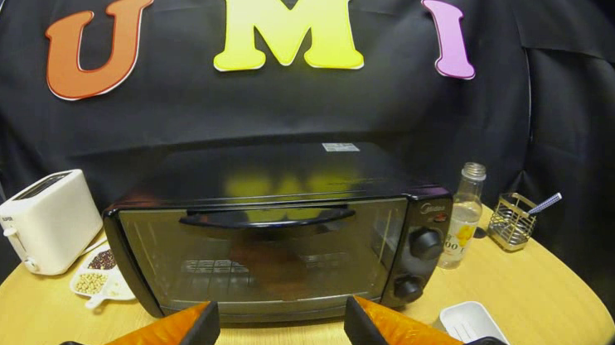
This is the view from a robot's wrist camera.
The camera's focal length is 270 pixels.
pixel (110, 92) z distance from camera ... 427 millimeters.
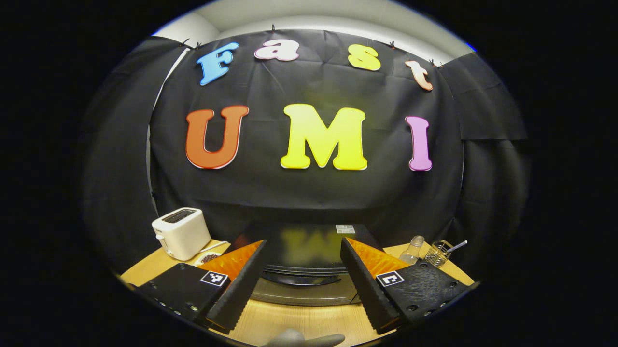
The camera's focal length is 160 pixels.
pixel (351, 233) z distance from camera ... 324 millimeters.
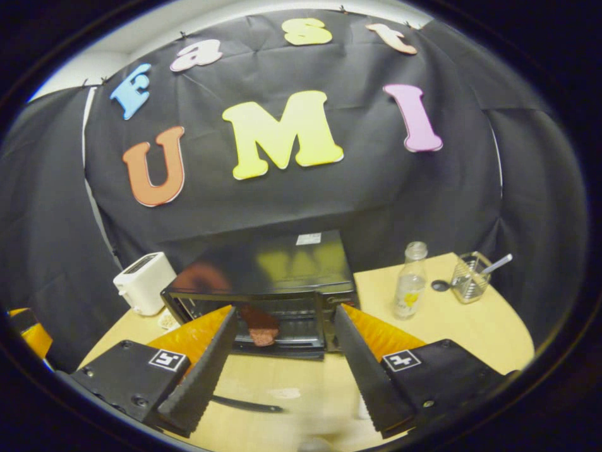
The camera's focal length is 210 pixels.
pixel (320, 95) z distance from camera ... 544 millimeters.
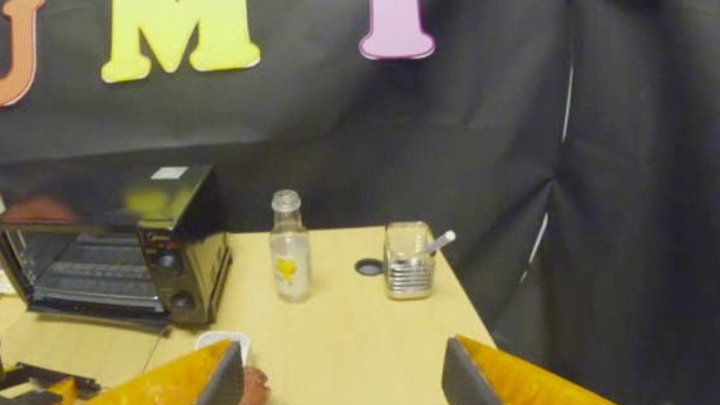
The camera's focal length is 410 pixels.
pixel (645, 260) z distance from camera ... 659 millimeters.
